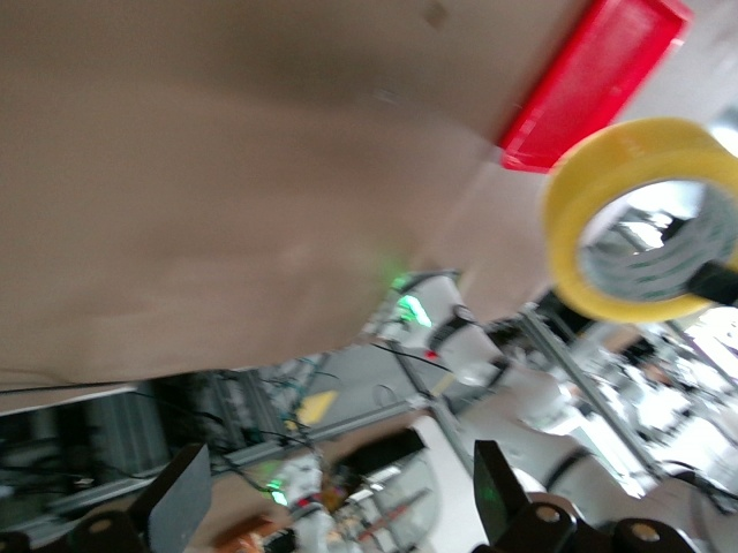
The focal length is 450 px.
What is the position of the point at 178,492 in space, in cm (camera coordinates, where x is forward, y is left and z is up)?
(12.5, 5.5, -6.0)

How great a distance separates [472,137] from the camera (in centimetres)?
75.8

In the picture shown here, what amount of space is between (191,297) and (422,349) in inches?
22.38

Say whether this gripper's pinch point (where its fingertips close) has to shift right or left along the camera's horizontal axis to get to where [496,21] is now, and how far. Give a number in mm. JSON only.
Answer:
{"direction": "right", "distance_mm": 178}

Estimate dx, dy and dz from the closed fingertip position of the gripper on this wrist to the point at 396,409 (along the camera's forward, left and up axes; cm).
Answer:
(179.5, -11.3, -50.0)

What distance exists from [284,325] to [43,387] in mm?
406

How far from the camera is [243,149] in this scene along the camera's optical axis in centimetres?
55.3

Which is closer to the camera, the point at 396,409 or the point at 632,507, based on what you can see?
the point at 632,507

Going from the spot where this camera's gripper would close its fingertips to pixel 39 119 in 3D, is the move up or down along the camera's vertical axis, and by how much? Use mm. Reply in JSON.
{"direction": "up", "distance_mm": 216}

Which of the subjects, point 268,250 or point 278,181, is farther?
point 268,250

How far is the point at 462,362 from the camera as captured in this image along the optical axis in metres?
0.994

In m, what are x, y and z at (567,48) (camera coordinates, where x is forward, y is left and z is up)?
(0.699, -0.308, 0.367)

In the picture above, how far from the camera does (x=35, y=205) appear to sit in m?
0.475

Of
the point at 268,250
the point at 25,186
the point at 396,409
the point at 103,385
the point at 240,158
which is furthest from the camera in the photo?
the point at 396,409

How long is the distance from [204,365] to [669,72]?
1.119 m

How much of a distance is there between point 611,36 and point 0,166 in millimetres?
873

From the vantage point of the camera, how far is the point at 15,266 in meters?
0.517

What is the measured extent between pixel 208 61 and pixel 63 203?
225 millimetres

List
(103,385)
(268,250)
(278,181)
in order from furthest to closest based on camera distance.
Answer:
1. (103,385)
2. (268,250)
3. (278,181)

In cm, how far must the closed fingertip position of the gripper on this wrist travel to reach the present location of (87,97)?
44.0

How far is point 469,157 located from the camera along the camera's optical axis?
79.6cm

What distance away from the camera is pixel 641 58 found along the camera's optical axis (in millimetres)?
818

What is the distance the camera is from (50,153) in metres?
0.445

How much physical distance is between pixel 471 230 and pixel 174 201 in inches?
25.42

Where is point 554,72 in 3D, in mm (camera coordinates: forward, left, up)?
(718, -294, 340)

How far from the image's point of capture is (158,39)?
41.8 cm

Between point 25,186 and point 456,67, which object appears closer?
point 25,186
